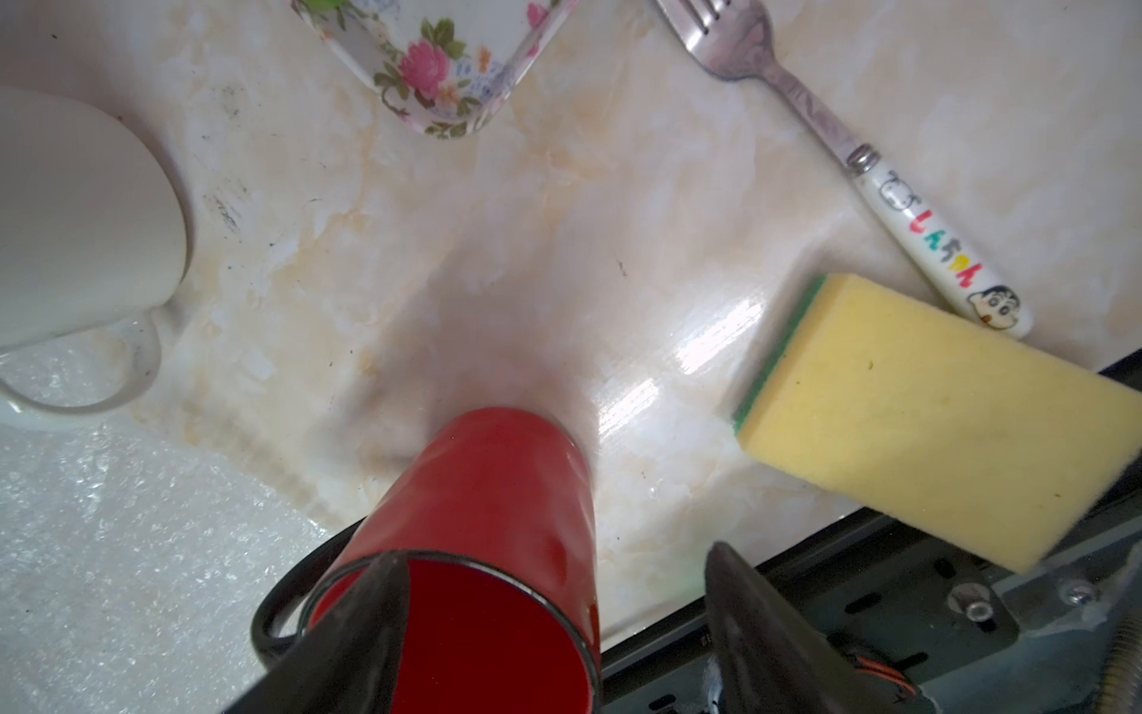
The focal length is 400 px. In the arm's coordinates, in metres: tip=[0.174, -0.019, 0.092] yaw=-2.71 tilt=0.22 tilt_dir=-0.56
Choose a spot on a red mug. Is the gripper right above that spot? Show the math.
Red mug: pixel (494, 494)
Where the gripper would land: (585, 408)
Gap right in the picture: about -0.026 m
Gap up in the picture: about -0.004 m
Picture right, in the arm's axes = (cos(yaw), sin(yaw)) = (cos(-2.71), sin(-2.71)) = (-0.908, -0.418)
Picture up, in the arm's axes = (-sin(yaw), cos(yaw)) = (0.418, -0.908)
Move = gap right * picture right + gap up * picture up = -0.026 * (-0.908, -0.418) + (-0.004) * (0.418, -0.908) = (0.022, 0.014) m
Goal = tip + move = (0.174, -0.019) + (0.022, 0.014) = (0.196, -0.005) m
Length of the move = sqrt(0.022^2 + 0.014^2) = 0.026 m
Lined up (within 0.02 m)? 0.026 >= 0.02, so no
